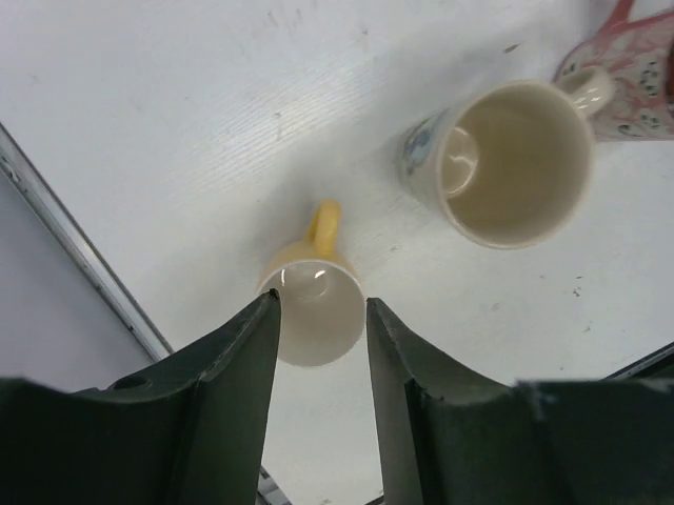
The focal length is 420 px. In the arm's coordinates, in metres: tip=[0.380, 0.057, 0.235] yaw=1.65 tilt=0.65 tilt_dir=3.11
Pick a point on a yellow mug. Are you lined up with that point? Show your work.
Yellow mug: at (317, 284)
Spot straight below the gripper: (314, 234)
Gap right in the image ≈ 0.004 m
Gap up in the image ≈ -0.064 m
Image right, in the arm's axes = (cos(yaw), sin(yaw)) = (cos(1.65), sin(1.65)) = (-0.079, 0.997)
Image up, in the arm's axes = (-sin(yaw), cos(yaw)) = (-0.997, -0.079)
Move = gap right * image right + gap up * image up = 0.004 * (-0.079, 0.997) + (-0.064) * (-0.997, -0.079) = (0.063, 0.009) m
New position = tip + move = (0.380, 0.057) + (0.063, 0.009) = (0.443, 0.066) m
Length of the move = sqrt(0.063^2 + 0.009^2) = 0.064 m
Lined up (within 0.02 m)? 0.064 >= 0.02, so no
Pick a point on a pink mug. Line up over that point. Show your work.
Pink mug: at (633, 52)
Spot straight below the gripper: (314, 234)
Gap right in the image ≈ 0.209 m
Gap up in the image ≈ 0.119 m
Image right, in the arm's axes = (cos(yaw), sin(yaw)) = (cos(1.65), sin(1.65)) = (-0.079, 0.997)
Image up, in the arm's axes = (-sin(yaw), cos(yaw)) = (-0.997, -0.079)
Move = gap right * image right + gap up * image up = 0.209 * (-0.079, 0.997) + 0.119 * (-0.997, -0.079) = (-0.135, 0.199) m
New position = tip + move = (0.380, 0.057) + (-0.135, 0.199) = (0.245, 0.256) m
Length of the move = sqrt((-0.135)^2 + 0.199^2) = 0.240 m
Lined up before the move (within 0.02 m)? 0.240 >= 0.02, so no
